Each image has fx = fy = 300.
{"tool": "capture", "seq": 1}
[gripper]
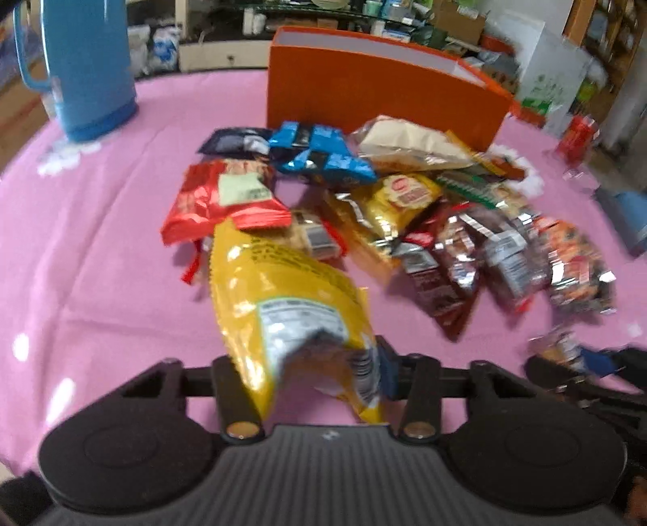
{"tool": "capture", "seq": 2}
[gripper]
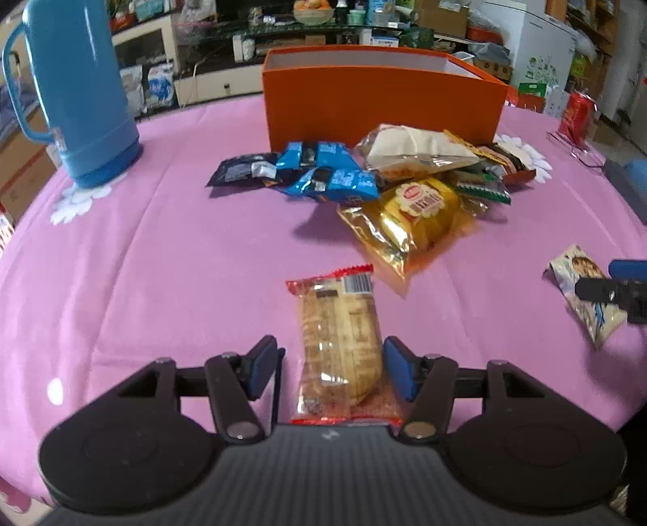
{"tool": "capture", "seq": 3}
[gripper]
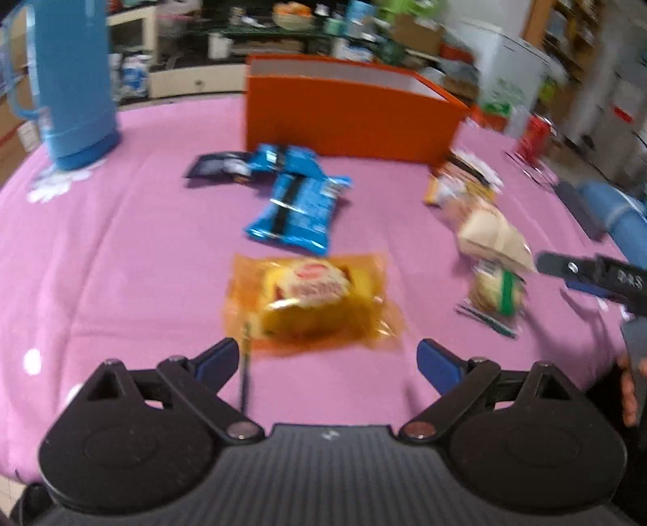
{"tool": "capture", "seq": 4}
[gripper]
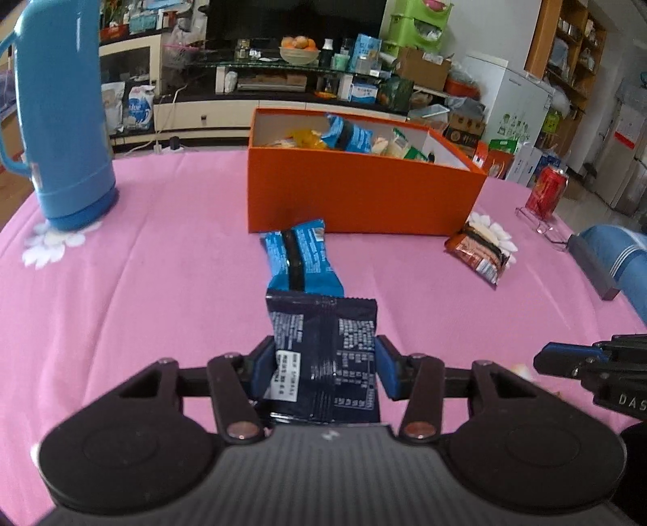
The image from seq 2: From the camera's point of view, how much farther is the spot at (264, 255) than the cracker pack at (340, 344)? 80 mm
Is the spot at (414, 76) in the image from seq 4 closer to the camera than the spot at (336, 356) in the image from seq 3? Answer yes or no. no
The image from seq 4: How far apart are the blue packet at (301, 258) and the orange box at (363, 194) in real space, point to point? 105 mm
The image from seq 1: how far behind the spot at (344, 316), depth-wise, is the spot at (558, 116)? 1284 mm
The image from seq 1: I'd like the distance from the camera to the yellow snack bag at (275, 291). 102 mm
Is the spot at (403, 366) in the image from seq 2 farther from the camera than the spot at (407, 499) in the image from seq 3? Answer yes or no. yes
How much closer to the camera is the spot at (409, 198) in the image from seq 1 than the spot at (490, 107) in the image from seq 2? 80 mm
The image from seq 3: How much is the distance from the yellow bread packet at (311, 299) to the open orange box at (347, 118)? 247 mm
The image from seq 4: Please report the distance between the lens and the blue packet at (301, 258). 282 mm
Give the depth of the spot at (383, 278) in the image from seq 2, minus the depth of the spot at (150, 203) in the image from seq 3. -50 mm
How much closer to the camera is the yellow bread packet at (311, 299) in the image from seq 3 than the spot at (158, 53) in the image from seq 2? 955 mm
